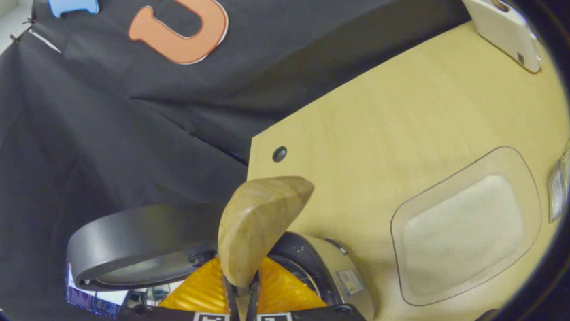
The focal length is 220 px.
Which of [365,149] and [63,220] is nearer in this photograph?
[365,149]

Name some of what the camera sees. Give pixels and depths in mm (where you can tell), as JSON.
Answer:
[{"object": "lid", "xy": [141, 245]}, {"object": "table", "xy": [386, 133], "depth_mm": 461}, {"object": "white box", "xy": [501, 28]}]

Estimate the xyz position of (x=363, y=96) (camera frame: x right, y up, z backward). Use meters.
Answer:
(0.217, 0.192, -0.554)

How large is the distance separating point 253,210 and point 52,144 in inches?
43.03

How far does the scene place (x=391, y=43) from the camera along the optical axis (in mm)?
472

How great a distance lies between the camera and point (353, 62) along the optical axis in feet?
1.857

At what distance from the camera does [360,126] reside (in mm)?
522

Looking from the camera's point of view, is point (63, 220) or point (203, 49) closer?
point (203, 49)

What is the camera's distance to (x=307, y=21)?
1.494ft

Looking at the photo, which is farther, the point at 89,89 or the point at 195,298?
the point at 89,89

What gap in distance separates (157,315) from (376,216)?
15.96 inches

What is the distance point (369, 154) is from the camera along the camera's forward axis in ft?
1.541

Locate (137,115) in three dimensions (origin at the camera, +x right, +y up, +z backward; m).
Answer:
(-0.594, 0.228, -0.756)

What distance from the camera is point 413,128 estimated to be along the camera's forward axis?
0.414 meters

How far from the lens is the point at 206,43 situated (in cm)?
54.2

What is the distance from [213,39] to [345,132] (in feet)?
1.513

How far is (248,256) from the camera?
0.306 ft

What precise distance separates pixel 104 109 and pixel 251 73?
0.626 metres
